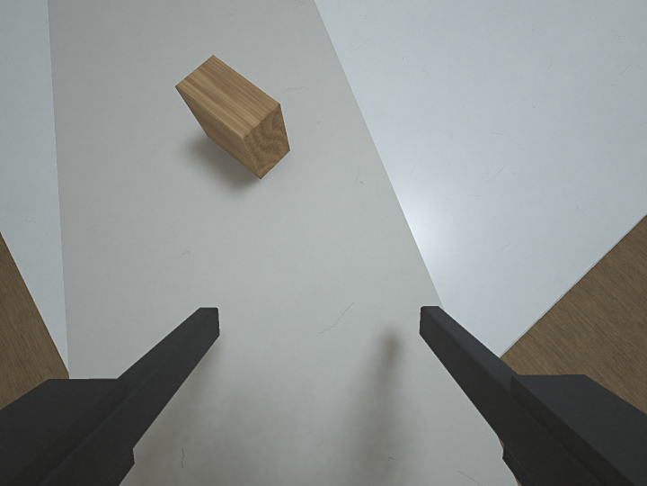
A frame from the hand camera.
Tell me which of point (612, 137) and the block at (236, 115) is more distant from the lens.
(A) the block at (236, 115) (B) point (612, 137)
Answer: (B)
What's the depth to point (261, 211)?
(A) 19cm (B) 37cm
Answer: (A)
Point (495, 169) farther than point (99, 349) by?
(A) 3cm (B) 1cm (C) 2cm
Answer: (A)
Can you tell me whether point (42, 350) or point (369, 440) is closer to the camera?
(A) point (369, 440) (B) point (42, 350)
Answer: (A)
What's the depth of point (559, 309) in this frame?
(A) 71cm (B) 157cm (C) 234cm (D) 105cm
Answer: (D)
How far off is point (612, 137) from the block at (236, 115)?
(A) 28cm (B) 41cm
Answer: (A)
